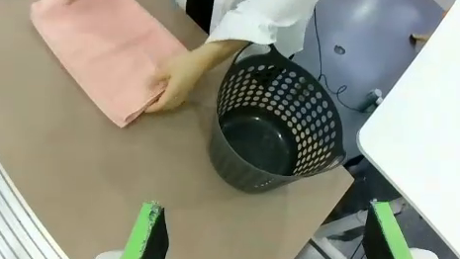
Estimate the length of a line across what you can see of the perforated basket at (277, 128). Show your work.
True size ≈ 24.2 cm
Edges: (212, 135), (328, 96)
Size in the image = √((328 − 212)² + (135 − 96)²) = 122 px
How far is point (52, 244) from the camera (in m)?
0.695
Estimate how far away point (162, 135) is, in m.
0.755
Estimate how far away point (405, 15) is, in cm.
269.3
